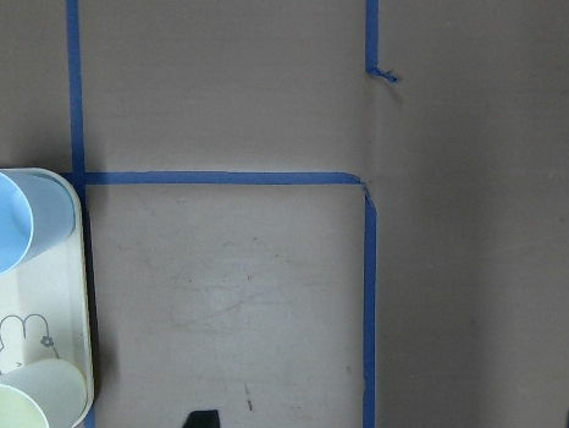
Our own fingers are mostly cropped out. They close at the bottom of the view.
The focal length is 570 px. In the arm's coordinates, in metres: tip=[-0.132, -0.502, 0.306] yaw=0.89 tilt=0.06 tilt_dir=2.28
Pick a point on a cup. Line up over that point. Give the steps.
Cup: at (18, 413)
Going straight down, the gripper lands at: (368, 267)
Error right in the image ≈ -0.295 m
Error up in the image ≈ -0.118 m
Image right, in the arm's axes = (cos(yaw), sin(yaw)) = (cos(0.89), sin(0.89)) = (0.629, 0.777)
Image up, in the arm's axes = (-sin(yaw), cos(yaw)) = (-0.777, 0.629)
Move = error right × image right + error up × image up = -0.295 × (0.629, 0.777) + (-0.118) × (-0.777, 0.629) = (-0.094, -0.303) m
New position = tip + move = (-0.132, -0.502) + (-0.094, -0.303) = (-0.226, -0.805) m
Distance to move = √((-0.094)² + (-0.303)²) = 0.317 m
Already lined up (within 0.02 m)? 0.317 ≥ 0.02, so no
